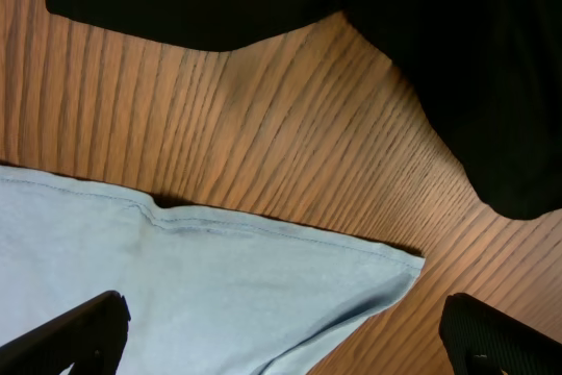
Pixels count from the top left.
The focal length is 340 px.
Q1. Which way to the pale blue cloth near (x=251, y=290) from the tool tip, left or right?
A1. Left

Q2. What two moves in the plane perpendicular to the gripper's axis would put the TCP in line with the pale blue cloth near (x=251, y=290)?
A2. Left by 3 cm / down by 10 cm

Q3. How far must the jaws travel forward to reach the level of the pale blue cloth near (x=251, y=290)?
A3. 12 cm

